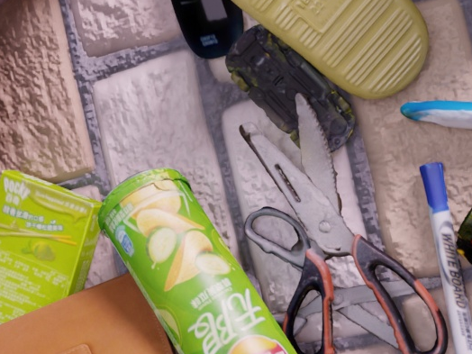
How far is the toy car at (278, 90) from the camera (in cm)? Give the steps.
Edge pixels: (233, 45), (348, 138)
Real size ≈ 10.6 cm
Size in pixels = √((348 - 233)² + (138 - 45)²) = 148 px
Focal length ≈ 830 px
Distance from the camera = focal length · real size / size in pixels = 830 · 10.6 / 148 = 59.4 cm
